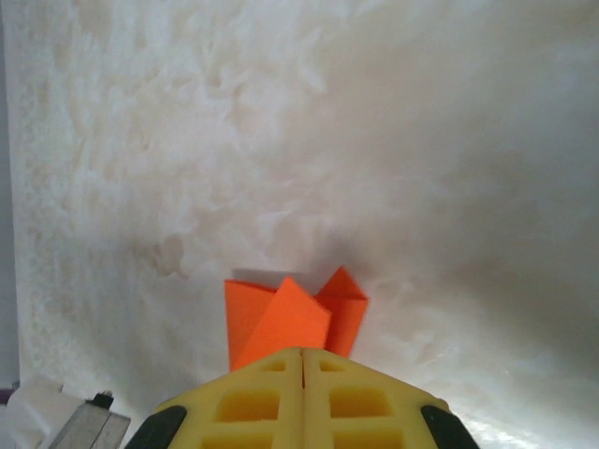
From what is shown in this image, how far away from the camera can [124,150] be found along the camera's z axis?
0.270 meters

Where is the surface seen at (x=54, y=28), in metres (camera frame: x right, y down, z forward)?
(-0.254, -0.207, 0.377)

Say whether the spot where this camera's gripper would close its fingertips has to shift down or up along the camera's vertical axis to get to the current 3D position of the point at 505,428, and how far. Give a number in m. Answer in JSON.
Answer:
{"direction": "down", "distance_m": 0.021}

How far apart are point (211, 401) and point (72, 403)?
0.132 m

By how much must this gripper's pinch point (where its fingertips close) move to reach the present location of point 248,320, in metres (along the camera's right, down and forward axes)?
(-0.024, 0.007, 0.074)

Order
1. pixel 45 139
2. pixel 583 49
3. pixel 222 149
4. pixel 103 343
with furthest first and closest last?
1. pixel 45 139
2. pixel 103 343
3. pixel 222 149
4. pixel 583 49

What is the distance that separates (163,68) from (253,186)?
4.50 inches

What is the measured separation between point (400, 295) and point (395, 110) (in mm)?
61

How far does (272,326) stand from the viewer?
5.63 inches

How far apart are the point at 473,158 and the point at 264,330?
0.098 m

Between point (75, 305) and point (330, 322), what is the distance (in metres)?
0.342

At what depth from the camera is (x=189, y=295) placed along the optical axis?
21.7cm

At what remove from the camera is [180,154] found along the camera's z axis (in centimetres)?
21.6

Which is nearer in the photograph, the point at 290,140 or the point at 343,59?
the point at 343,59

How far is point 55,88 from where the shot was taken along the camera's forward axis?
0.385m

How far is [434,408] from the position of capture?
6.3 centimetres

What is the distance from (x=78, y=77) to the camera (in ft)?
1.100

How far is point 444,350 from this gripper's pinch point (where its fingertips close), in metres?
0.049

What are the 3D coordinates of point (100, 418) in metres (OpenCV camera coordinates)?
(-0.086, 0.082, 0.157)

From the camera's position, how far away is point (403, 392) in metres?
0.069

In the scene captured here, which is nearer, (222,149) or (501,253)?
(501,253)

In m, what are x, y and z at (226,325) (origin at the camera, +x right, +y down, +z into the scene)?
(-0.036, 0.048, 0.183)

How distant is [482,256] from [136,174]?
9.19 inches

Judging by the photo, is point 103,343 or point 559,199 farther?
point 103,343

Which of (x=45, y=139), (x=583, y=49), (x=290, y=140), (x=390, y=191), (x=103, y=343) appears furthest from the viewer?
(x=45, y=139)

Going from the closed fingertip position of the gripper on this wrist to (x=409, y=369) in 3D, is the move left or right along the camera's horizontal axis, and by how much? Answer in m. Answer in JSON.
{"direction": "right", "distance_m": 0.036}

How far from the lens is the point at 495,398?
104mm
